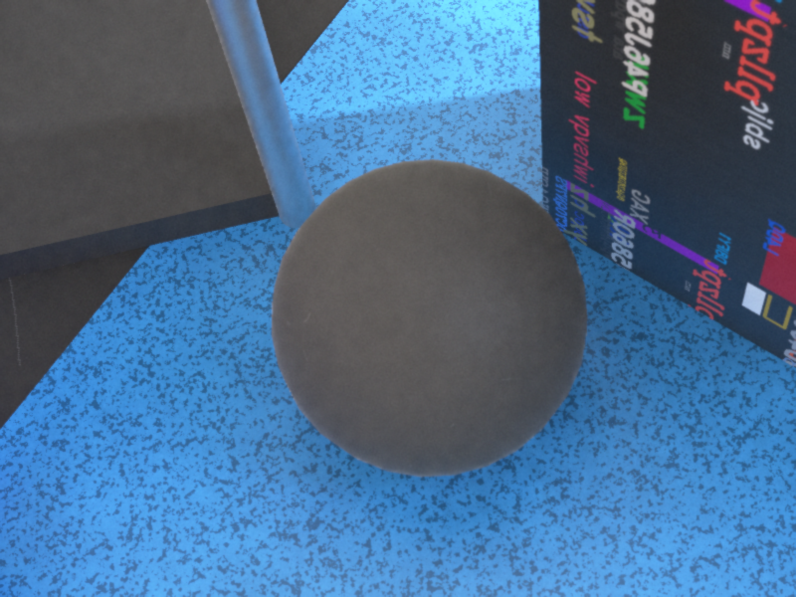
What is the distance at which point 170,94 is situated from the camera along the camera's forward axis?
0.364 metres

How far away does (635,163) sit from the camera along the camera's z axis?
0.298m

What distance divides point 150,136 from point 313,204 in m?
0.046

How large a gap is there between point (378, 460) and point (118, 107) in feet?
0.427

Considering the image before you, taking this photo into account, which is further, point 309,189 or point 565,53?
point 309,189

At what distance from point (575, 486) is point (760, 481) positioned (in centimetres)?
4.0

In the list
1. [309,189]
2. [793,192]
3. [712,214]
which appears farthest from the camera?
[309,189]

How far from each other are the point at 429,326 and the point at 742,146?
0.068 metres

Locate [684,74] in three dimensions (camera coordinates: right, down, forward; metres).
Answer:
(0.053, -0.041, 0.262)

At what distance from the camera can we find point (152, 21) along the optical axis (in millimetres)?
376

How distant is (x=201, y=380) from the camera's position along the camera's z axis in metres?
0.338

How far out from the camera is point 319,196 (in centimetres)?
35.8

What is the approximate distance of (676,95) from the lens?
0.883 ft

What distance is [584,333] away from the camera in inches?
11.50

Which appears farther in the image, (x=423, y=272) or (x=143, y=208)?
(x=143, y=208)

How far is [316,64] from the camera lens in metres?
0.378

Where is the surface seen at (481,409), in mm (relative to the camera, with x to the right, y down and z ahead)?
(16, 21, 275)

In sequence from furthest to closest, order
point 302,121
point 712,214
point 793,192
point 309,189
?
point 302,121
point 309,189
point 712,214
point 793,192

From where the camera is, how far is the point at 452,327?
0.880ft

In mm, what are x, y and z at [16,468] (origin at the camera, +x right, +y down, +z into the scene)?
(-89, 40, 332)

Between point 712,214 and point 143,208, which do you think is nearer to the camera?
point 712,214

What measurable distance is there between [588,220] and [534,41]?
6.6 cm

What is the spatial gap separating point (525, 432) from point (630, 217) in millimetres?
60
